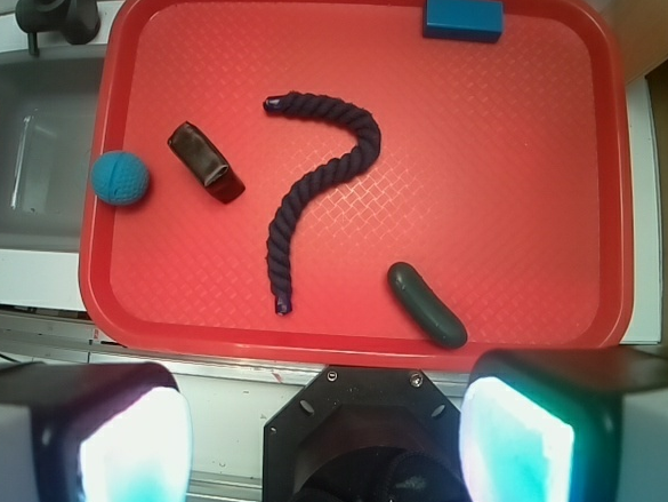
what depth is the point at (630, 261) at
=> ~276mm
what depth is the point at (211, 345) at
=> ~264mm
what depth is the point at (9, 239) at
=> ~290mm
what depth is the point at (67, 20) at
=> ~277mm
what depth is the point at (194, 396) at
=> ~278mm
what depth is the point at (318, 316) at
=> ~278mm
